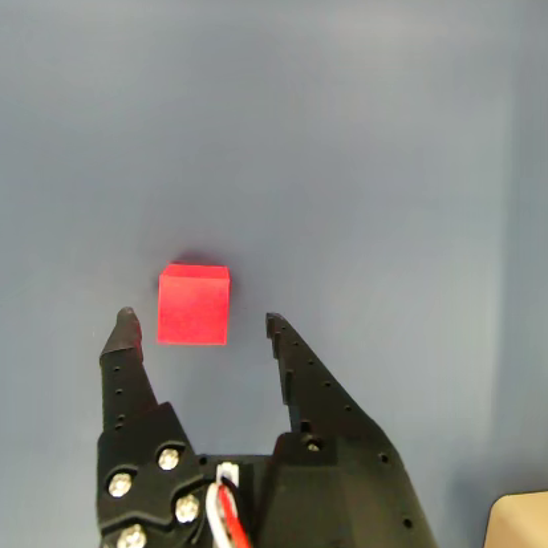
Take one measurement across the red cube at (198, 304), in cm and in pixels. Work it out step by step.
True span ≈ 3.1 cm
Opposite edges: (158, 303), (229, 306)
Span in the image = sqrt((229 - 158)^2 + (306 - 303)^2) = 71 px
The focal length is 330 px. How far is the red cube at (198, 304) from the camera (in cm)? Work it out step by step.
Distance from the camera = focal length * true span / span in the image = 330 * 3.1 / 71 = 14.4 cm
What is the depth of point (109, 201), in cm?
17.0
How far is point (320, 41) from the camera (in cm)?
16.7
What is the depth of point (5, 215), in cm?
16.8
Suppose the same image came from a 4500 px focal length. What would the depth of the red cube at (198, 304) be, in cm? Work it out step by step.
Distance from the camera = focal length * true span / span in the image = 4500 * 3.1 / 71 = 196.5 cm
